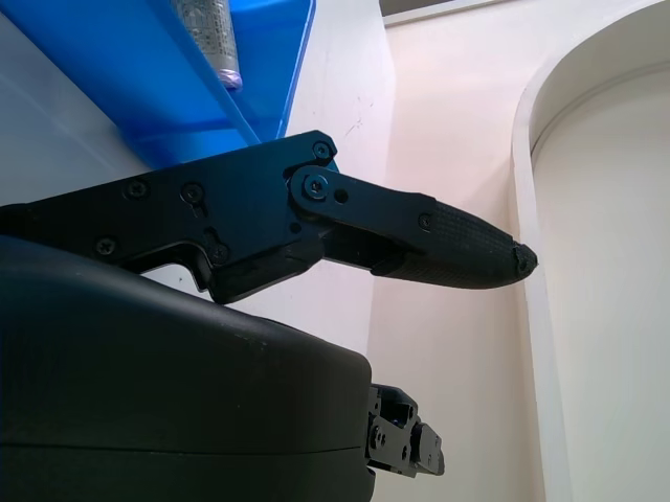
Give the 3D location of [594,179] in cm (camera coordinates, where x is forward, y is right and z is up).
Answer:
(73.8, 45.3, 13.2)

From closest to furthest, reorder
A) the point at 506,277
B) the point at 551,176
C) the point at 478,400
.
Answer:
the point at 506,277, the point at 478,400, the point at 551,176

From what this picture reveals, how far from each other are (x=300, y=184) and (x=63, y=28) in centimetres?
14.3

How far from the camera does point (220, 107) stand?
0.573 feet

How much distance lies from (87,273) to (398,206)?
0.06 meters

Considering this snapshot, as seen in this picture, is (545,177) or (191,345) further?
(545,177)

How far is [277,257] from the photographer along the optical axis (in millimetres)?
87

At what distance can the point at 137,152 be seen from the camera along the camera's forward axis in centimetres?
21.9

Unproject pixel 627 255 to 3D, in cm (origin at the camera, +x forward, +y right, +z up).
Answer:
(64.5, 44.9, -0.6)

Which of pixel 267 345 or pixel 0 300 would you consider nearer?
pixel 0 300

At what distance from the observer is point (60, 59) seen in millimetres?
174

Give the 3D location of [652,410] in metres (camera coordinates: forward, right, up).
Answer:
(0.524, 0.397, -0.204)

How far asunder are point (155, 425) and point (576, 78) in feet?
3.19

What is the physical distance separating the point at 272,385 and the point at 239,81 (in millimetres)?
198

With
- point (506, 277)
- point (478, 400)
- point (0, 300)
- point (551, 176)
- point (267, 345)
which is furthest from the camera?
point (551, 176)

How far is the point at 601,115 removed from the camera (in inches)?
32.28

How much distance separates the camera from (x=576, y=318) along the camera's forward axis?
60.8 cm

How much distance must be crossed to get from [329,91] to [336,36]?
90 mm

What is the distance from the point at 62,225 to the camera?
71 millimetres

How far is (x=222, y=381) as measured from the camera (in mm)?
63

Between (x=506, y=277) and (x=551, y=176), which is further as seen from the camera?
(x=551, y=176)

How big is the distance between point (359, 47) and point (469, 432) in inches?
22.14

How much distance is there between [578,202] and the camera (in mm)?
717
